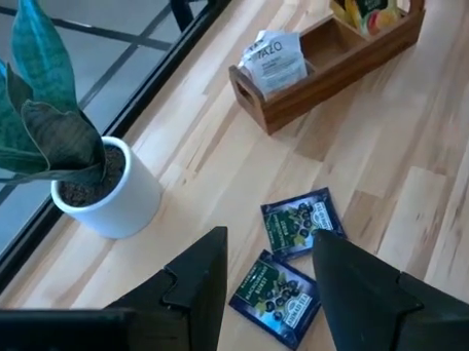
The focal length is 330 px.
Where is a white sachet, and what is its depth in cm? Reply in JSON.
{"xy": [273, 62], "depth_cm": 38.6}
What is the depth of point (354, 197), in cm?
35.5
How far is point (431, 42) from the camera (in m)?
0.441
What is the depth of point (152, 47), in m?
2.094
